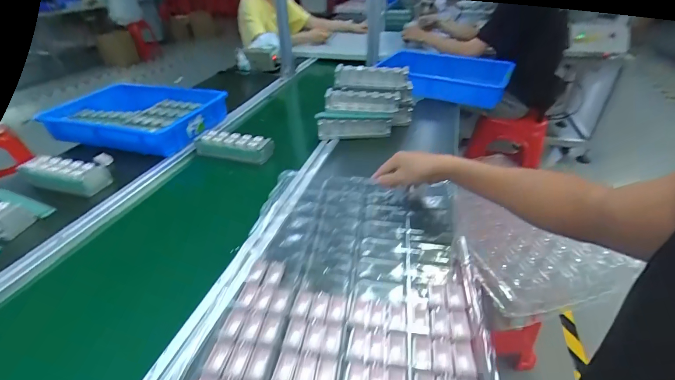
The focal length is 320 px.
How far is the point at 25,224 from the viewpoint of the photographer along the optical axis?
0.599m

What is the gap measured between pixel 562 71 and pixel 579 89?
16.6 centimetres

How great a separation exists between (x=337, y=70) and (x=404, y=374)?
72.9 centimetres

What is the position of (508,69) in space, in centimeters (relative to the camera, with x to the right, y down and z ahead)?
(57.5, -40.4, 106.9)

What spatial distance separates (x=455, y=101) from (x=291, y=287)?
2.800ft

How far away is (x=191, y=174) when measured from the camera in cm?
82.0

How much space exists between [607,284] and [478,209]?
0.995ft

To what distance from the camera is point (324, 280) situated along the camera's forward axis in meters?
0.475

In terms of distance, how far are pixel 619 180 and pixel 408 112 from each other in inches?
86.44

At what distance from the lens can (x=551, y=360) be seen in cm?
114.4

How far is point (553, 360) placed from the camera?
3.743 ft

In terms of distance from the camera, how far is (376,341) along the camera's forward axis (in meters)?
0.398

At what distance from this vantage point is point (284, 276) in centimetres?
47.0

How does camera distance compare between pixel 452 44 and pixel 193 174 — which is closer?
pixel 193 174

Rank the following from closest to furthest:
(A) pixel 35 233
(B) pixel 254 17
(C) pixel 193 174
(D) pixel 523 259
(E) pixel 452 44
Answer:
(A) pixel 35 233
(D) pixel 523 259
(C) pixel 193 174
(B) pixel 254 17
(E) pixel 452 44

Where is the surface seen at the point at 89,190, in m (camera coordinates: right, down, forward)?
(-0.522, 0.001, 0.669)

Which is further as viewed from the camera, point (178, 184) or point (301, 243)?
point (178, 184)

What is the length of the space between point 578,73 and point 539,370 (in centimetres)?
186.2

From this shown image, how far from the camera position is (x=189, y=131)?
86.5 cm

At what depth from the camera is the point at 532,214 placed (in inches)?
18.31

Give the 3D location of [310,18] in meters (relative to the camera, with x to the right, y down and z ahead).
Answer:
(-0.156, -0.994, 1.841)

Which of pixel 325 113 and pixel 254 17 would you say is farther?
pixel 254 17

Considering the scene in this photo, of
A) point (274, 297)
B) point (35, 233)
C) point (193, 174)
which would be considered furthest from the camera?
point (193, 174)
